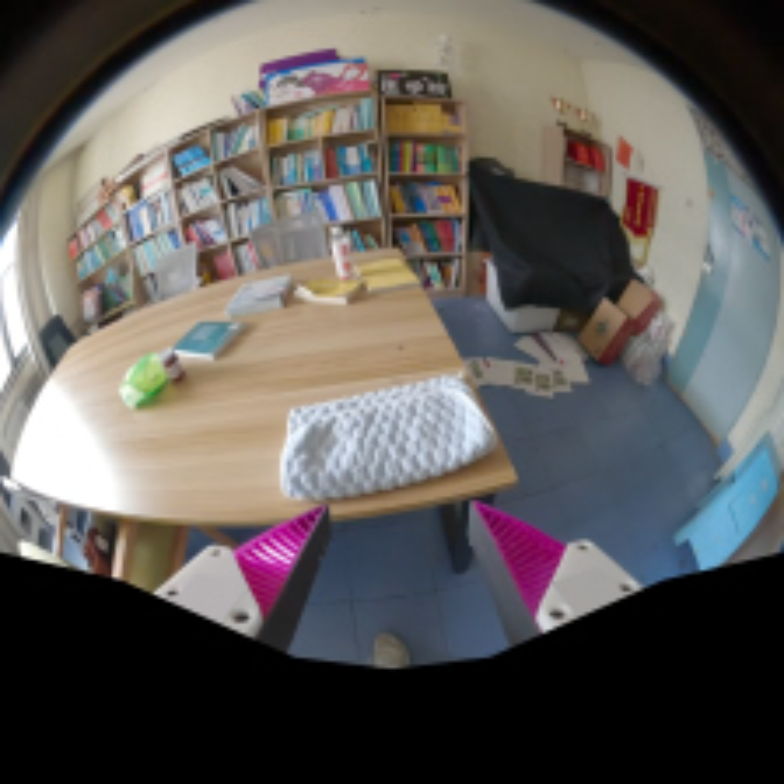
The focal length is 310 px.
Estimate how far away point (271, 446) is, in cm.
53.7
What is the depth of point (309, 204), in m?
1.922
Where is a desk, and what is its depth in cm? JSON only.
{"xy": [211, 421], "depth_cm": 59.4}
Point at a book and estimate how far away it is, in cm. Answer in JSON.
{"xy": [215, 341], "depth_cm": 81.0}
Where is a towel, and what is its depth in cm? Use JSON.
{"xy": [386, 435], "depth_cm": 49.3}
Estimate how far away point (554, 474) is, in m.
1.208
